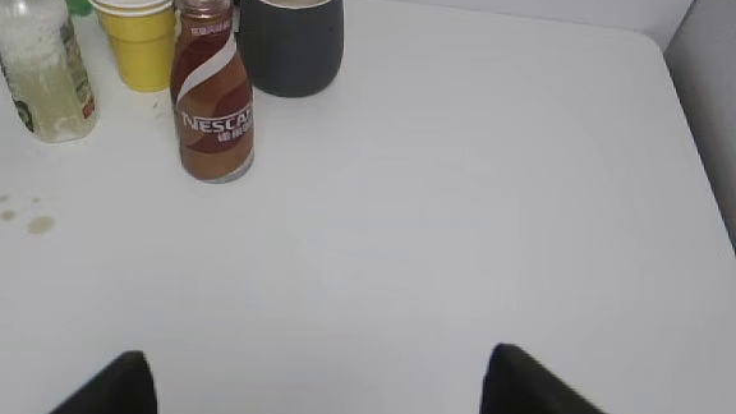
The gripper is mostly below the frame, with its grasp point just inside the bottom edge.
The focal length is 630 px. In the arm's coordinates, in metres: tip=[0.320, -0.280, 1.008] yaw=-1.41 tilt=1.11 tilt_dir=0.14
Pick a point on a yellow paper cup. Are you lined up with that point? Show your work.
Yellow paper cup: at (141, 37)
Where the gripper would land if lowered vertically: below the picture
Offset right in the picture ≈ -0.127 m
Offset up in the picture ≈ 0.387 m
Picture right, in the arm's axes = (cos(yaw), sin(yaw)) = (cos(-1.41), sin(-1.41)) = (0.160, -0.987)
Picture up, in the arm's axes = (-sin(yaw), cos(yaw)) = (0.987, 0.160)
Move = offset right * picture right + offset up * picture up = -0.127 * (0.160, -0.987) + 0.387 * (0.987, 0.160) = (0.362, 0.187) m
New position = tip + move = (0.320, -0.280) + (0.362, 0.187) = (0.682, -0.093) m
Distance to move = sqrt(0.362^2 + 0.187^2) = 0.407 m
Lined up (within 0.02 m)? 0.407 >= 0.02, so no
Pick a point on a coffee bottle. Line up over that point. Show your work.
Coffee bottle: at (212, 91)
Where the gripper would land if lowered vertically: below the picture
Offset right in the picture ≈ -0.061 m
Offset up in the picture ≈ 0.290 m
Picture right, in the arm's axes = (cos(yaw), sin(yaw)) = (cos(-1.41), sin(-1.41)) = (0.160, -0.987)
Picture up, in the arm's axes = (-sin(yaw), cos(yaw)) = (0.987, 0.160)
Move = offset right * picture right + offset up * picture up = -0.061 * (0.160, -0.987) + 0.290 * (0.987, 0.160) = (0.276, 0.107) m
New position = tip + move = (0.320, -0.280) + (0.276, 0.107) = (0.596, -0.173) m
Distance to move = sqrt(0.276^2 + 0.107^2) = 0.296 m
Lined up to begin with (within 0.02 m)? 0.296 >= 0.02, so no
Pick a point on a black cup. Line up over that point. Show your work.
Black cup: at (291, 24)
Where the gripper would land if lowered vertically: below the picture
Offset right in the picture ≈ -0.012 m
Offset up in the picture ≈ 0.390 m
Picture right, in the arm's axes = (cos(yaw), sin(yaw)) = (cos(-1.41), sin(-1.41)) = (0.160, -0.987)
Picture up, in the arm's axes = (-sin(yaw), cos(yaw)) = (0.987, 0.160)
Move = offset right * picture right + offset up * picture up = -0.012 * (0.160, -0.987) + 0.390 * (0.987, 0.160) = (0.383, 0.074) m
New position = tip + move = (0.320, -0.280) + (0.383, 0.074) = (0.703, -0.206) m
Distance to move = sqrt(0.383^2 + 0.074^2) = 0.390 m
Lined up to begin with (within 0.02 m)? 0.390 >= 0.02, so no
